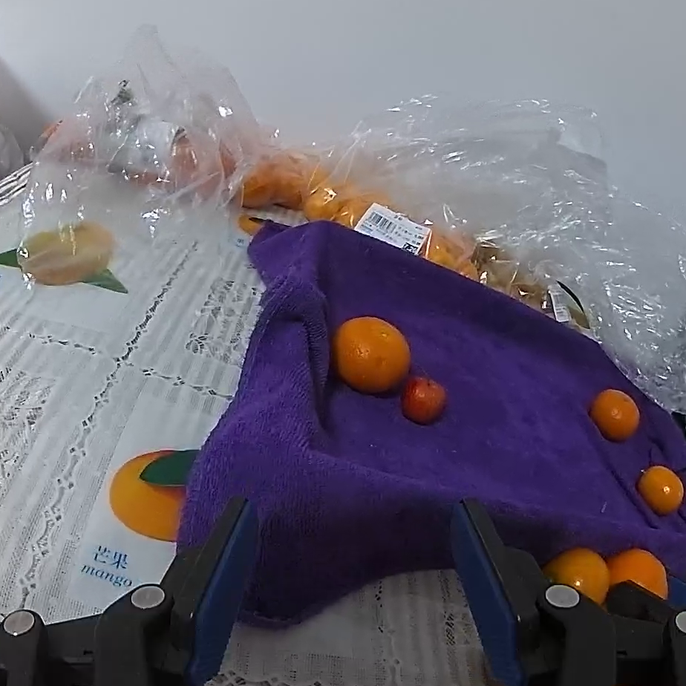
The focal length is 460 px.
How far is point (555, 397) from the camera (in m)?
0.323
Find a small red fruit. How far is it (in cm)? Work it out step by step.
Location: (425, 397)
Edges: (415, 422), (431, 379)
Span in the image = √((431 - 415)² + (422 - 379)²) = 46 px
True span ≈ 2.3 cm
Depth = focal length × true span / span in the image = 460 × 2.3 / 46 = 23.0 cm
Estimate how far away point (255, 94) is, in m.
0.377
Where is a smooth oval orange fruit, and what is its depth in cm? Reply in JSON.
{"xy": [660, 485], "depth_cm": 26.1}
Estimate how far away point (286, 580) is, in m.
0.136
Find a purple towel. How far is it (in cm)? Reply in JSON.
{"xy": [351, 488], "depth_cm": 14.6}
